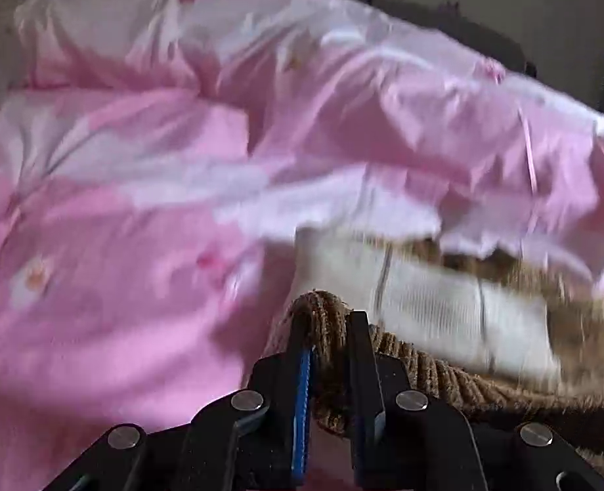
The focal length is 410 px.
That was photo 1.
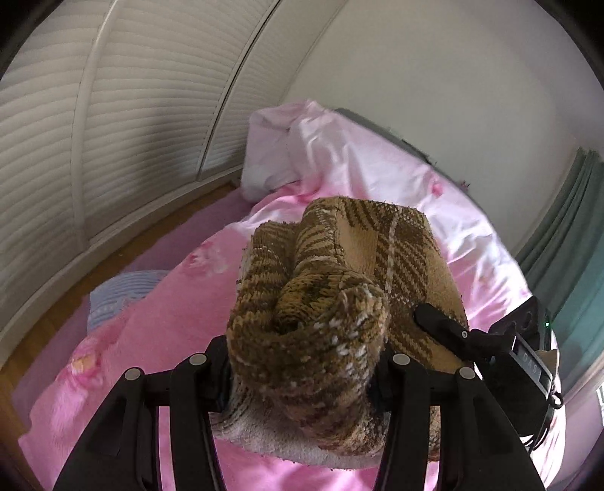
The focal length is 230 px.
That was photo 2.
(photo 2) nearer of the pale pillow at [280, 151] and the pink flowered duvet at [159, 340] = pink flowered duvet
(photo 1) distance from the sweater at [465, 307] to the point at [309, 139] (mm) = 335
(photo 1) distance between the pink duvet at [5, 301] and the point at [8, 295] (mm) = 8
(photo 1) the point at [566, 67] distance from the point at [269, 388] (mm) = 2729
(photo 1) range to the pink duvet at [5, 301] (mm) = 275
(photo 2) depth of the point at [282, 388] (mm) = 62
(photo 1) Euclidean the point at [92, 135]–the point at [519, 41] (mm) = 2377
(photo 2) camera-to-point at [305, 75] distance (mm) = 1641
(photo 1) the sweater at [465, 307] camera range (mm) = 340
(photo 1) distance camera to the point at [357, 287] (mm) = 339
